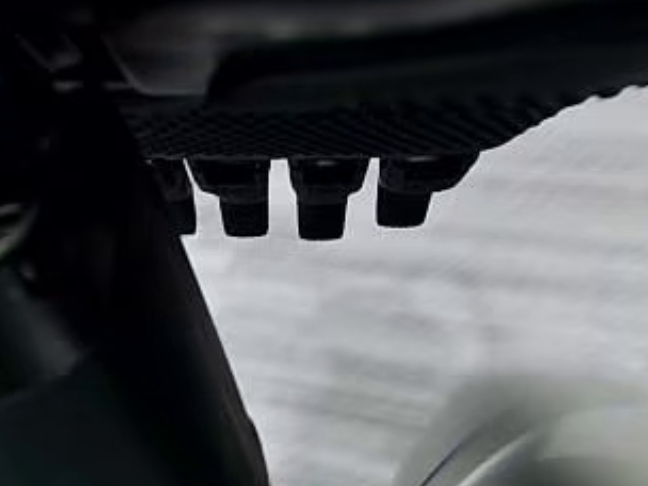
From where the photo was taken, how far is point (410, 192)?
13.5 centimetres

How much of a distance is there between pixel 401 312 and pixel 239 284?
18.8cm

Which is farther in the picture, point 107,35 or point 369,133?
point 369,133

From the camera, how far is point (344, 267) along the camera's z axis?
2.302 ft

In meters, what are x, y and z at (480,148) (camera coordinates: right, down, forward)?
(0.021, -0.012, 0.092)

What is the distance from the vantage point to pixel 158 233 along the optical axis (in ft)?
0.22

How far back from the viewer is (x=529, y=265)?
65.0cm

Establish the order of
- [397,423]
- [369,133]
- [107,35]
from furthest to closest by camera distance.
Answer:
[397,423]
[369,133]
[107,35]

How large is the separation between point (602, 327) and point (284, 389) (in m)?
0.32

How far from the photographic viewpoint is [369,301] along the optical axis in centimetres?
68.1

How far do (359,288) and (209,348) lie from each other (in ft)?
2.04

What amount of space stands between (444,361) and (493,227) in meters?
0.15

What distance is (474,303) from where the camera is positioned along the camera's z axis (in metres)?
0.65

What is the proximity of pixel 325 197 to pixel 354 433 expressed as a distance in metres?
0.53

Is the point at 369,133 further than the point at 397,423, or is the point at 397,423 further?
the point at 397,423

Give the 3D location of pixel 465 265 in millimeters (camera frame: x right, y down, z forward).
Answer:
(143, 25, 667)

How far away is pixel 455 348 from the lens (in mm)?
639

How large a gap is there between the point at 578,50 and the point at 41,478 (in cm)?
6.5

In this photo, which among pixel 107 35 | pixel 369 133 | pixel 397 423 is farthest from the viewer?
pixel 397 423

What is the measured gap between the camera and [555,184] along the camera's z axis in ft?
2.21

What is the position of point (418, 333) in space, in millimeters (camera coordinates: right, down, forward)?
(96, 93, 655)

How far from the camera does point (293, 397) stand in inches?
26.19
